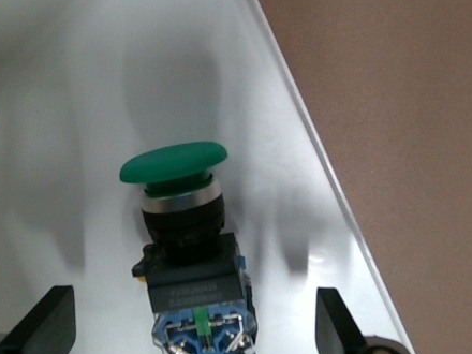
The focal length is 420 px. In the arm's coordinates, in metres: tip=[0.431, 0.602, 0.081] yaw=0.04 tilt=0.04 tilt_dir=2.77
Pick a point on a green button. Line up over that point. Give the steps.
Green button: pixel (188, 242)
Where the gripper would land: (200, 297)
Error right in the picture ≈ -0.002 m
Error up in the picture ≈ 0.028 m
Picture right, in the arm's axes = (cos(yaw), sin(yaw)) = (cos(0.04), sin(0.04)) = (0.999, 0.040)
Picture up, in the arm's axes = (-sin(yaw), cos(yaw)) = (-0.040, 0.999)
Move = error right × picture right + error up × picture up = -0.002 × (0.999, 0.040) + 0.028 × (-0.040, 0.999) = (-0.003, 0.028) m
New position = tip + move = (0.431, 0.602) + (-0.003, 0.028) = (0.428, 0.630) m
Length of the move = √((-0.003)² + 0.028²) = 0.028 m
Lined up already (within 0.02 m)? 0.028 ≥ 0.02, so no
